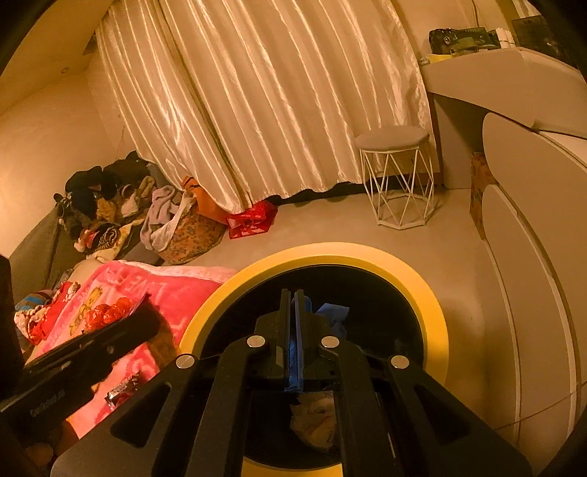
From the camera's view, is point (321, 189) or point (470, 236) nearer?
point (470, 236)

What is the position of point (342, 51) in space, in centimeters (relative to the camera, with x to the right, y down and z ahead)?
(25.6, -96.5, 82.4)

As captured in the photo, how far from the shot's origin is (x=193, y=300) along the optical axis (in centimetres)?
32.0

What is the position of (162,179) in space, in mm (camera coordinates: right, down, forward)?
(-1126, -532, 1669)

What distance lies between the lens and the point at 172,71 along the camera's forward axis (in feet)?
3.208

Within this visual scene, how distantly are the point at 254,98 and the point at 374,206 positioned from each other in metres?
0.910

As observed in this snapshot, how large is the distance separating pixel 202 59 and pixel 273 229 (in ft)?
4.039

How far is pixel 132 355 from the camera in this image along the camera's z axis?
0.829ft

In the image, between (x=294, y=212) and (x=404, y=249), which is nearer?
(x=404, y=249)

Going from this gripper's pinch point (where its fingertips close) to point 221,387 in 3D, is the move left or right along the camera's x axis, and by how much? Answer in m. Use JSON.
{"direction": "left", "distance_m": 0.022}

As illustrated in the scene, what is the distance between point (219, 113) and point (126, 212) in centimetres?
107.4

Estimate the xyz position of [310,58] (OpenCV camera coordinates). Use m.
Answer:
(0.093, -0.932, 0.865)

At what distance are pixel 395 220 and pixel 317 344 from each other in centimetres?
109.2

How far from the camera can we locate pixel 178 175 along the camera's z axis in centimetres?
167.4

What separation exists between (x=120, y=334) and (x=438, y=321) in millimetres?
216

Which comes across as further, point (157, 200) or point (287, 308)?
point (157, 200)

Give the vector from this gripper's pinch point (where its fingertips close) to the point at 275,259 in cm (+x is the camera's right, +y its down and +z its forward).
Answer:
(-2.4, -1.3, 16.3)

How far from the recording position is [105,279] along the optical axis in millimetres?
547

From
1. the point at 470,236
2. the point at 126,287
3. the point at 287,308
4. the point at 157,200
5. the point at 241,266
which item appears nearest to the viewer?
the point at 287,308

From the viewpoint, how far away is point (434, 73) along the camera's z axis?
59.0 centimetres

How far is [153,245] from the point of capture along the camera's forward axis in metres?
1.380

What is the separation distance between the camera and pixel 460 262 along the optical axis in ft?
2.361

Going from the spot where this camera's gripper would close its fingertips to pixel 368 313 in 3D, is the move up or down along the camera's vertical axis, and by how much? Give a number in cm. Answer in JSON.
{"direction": "down", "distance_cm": 5.2}

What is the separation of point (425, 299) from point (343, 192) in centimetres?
131.0

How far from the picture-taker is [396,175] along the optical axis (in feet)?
3.814

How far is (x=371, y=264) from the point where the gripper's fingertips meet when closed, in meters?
0.130

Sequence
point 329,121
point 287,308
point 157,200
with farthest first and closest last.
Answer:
point 157,200 → point 329,121 → point 287,308
